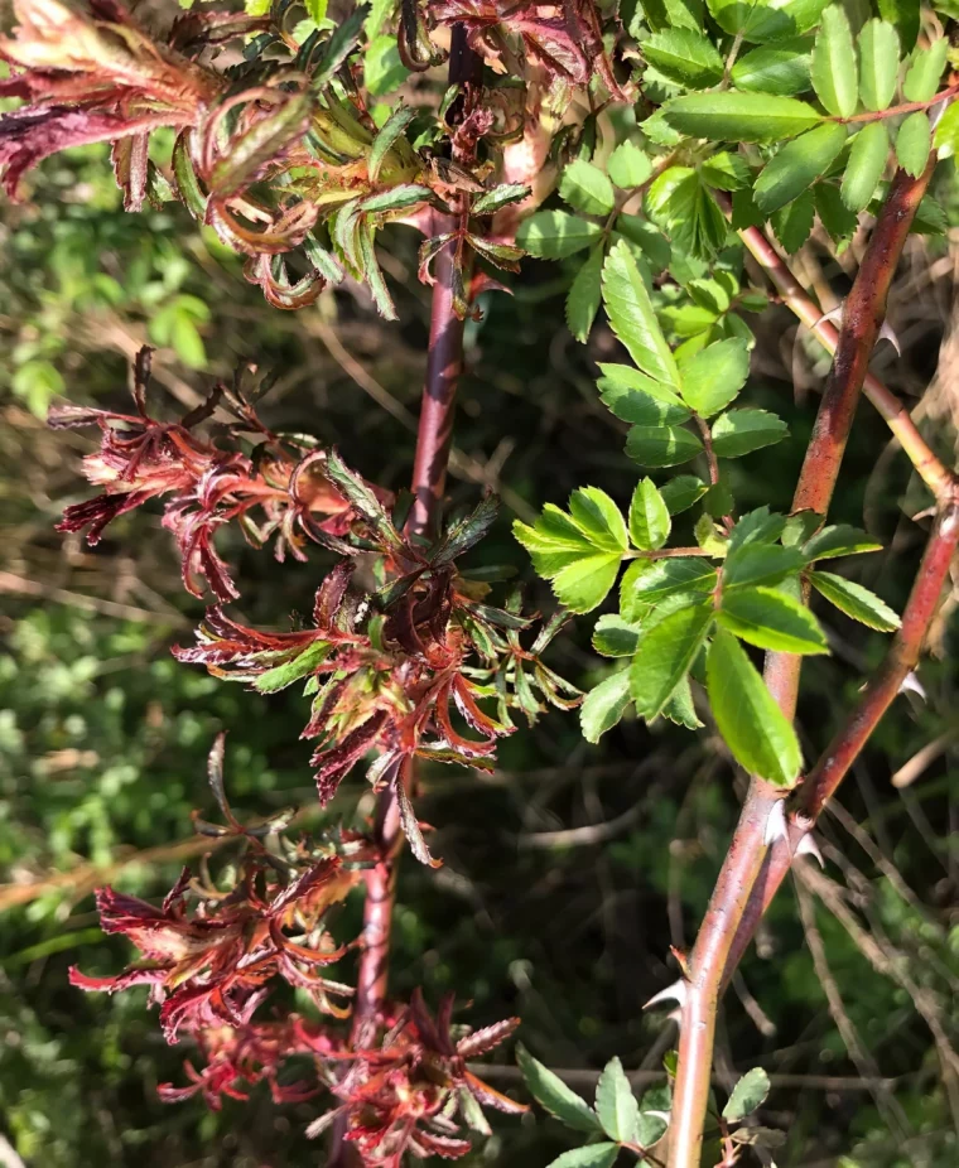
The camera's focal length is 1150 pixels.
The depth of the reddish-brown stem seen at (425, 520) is 198 millimetres.
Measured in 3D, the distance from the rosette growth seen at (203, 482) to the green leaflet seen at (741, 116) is 98 millimetres.
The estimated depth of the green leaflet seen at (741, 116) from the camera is 168 millimetres.
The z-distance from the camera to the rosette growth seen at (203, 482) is 181 millimetres.
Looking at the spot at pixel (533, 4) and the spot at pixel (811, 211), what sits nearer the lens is the spot at pixel (533, 4).
